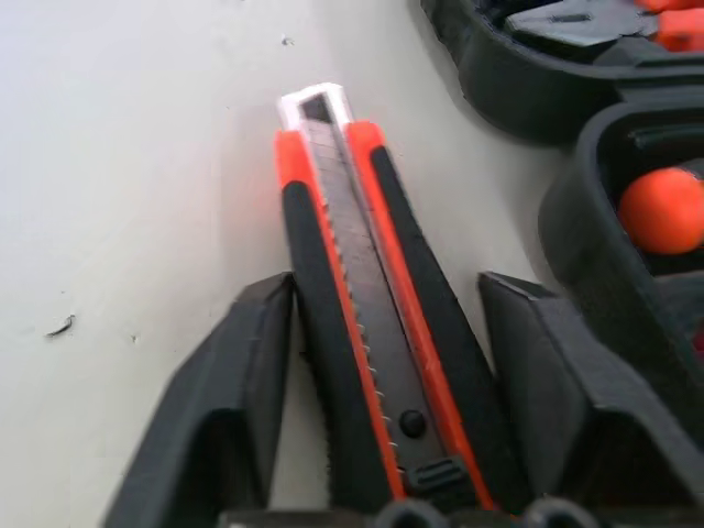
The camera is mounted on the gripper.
Q: The spot at pixel column 314, row 332 is how far from the camera, in inches? Just the number.
A: 3.6
Q: Hey, which is nearer the camera, the spot at pixel column 521, row 108 or the spot at pixel column 601, row 320?
A: spot at pixel column 601, row 320
Q: Camera-to-black-and-orange utility knife at column 367, row 329 range, in inches? Just the number.
A: 3.6
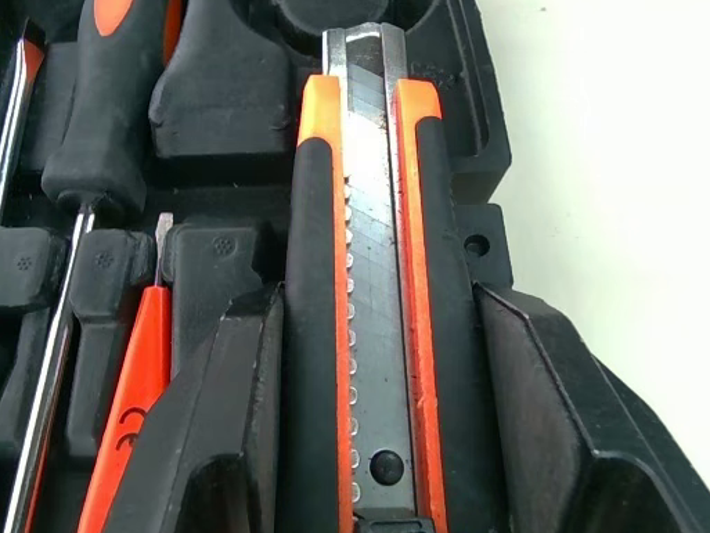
Q: The knife at column 370, row 285 is how far from the camera, in inches? Just the number.
A: 3.8
Q: Hey, which is nearer the camera, the spot at pixel column 219, row 294 or the spot at pixel column 478, row 524?
A: spot at pixel column 478, row 524
Q: Camera-to-screwdrivers at column 100, row 105 range, in inches? Just the number.
A: 5.1
